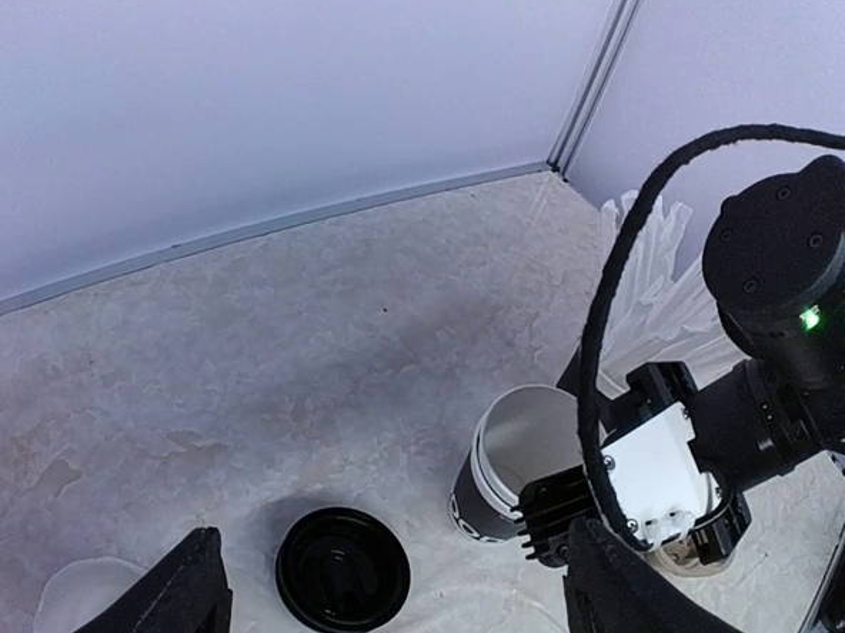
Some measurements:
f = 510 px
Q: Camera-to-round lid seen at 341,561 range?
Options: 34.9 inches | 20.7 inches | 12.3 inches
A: 12.3 inches
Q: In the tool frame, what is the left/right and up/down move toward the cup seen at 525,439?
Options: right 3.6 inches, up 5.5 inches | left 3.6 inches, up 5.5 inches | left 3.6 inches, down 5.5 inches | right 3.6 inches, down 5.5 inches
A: right 3.6 inches, down 5.5 inches
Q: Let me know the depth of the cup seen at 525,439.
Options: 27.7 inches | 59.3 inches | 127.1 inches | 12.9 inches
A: 12.9 inches
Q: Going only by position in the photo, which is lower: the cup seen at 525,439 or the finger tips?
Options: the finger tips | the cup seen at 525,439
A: the finger tips
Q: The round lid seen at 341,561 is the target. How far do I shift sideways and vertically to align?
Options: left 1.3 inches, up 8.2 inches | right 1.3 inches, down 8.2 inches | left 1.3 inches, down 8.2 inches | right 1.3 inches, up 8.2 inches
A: left 1.3 inches, down 8.2 inches
